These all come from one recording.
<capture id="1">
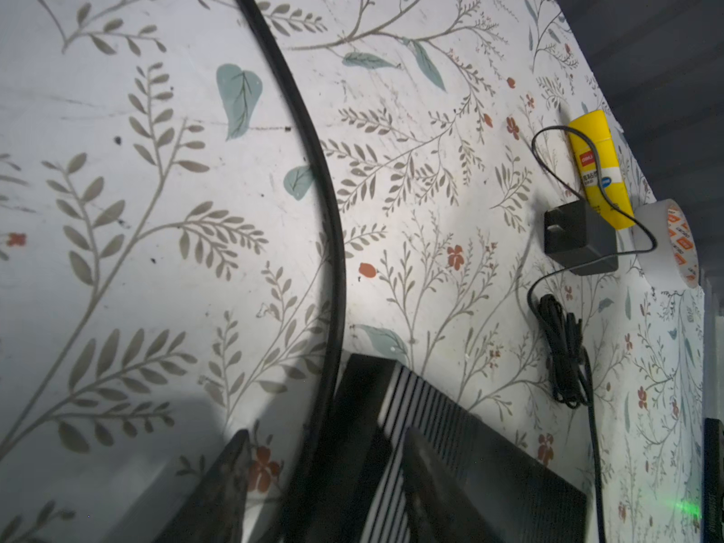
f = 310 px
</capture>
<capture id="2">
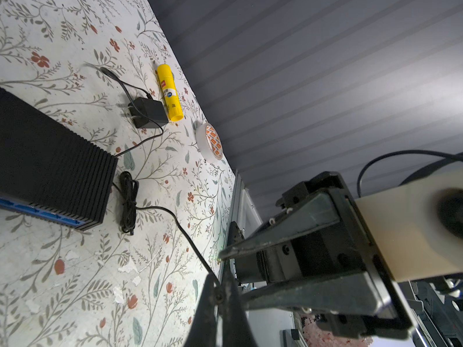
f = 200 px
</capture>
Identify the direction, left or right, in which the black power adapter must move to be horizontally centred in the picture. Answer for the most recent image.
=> Right.
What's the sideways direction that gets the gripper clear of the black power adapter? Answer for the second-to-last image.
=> Left.
